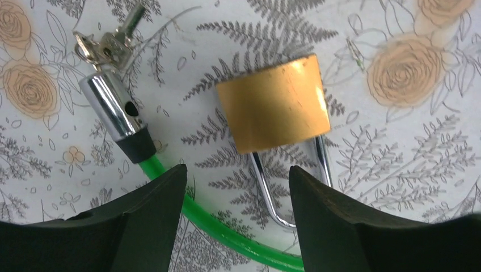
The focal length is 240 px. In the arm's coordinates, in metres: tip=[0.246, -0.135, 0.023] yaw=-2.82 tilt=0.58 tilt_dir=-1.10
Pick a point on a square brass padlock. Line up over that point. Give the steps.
Square brass padlock: at (274, 102)
Going straight down, the gripper lands at: (241, 158)
Error right in the image: about 0.020 m
Error up in the image: about 0.042 m
Image right, in the arm's axes = (cos(yaw), sin(yaw)) = (cos(-2.82), sin(-2.82)) = (-0.949, -0.316)
Image up, in the arm's axes = (-sin(yaw), cos(yaw)) = (0.316, -0.949)
Move = error right * image right + error up * image up = 0.020 * (-0.949, -0.316) + 0.042 * (0.316, -0.949) = (-0.006, -0.046) m
Target = tip + move = (0.246, -0.135) + (-0.006, -0.046) = (0.240, -0.181) m
Distance to move = sqrt((-0.006)^2 + (-0.046)^2) = 0.046 m
Lined up to begin with (within 0.02 m)? 0.046 >= 0.02, so no
